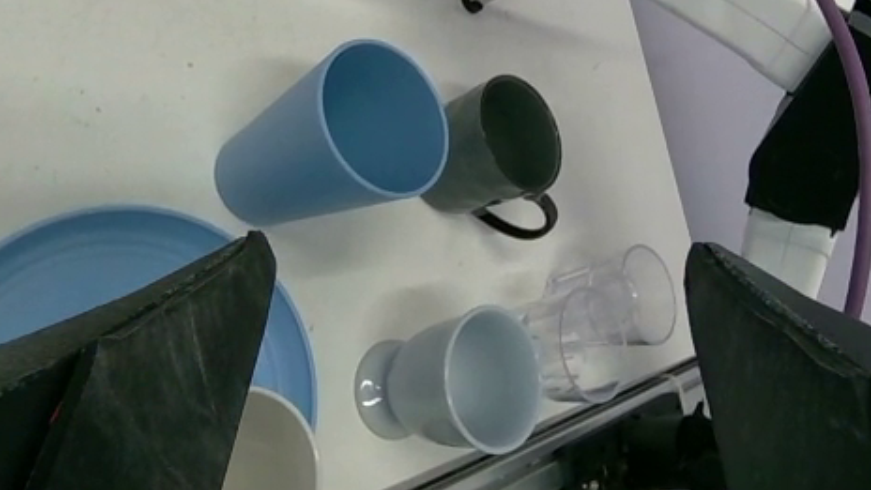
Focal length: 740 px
If a bug swapped left and right in a detector, which object would it wrongly call the right one, the dark mug @ x=505, y=151 or the blue tumbler @ x=355, y=137?
the blue tumbler
If the dark mug @ x=505, y=151 and the blue tumbler @ x=355, y=137 traded places in a tray, with the dark mug @ x=505, y=151 moving to where the blue tumbler @ x=355, y=137 is, which way in the image would the dark mug @ x=505, y=151 move, left or right?
left
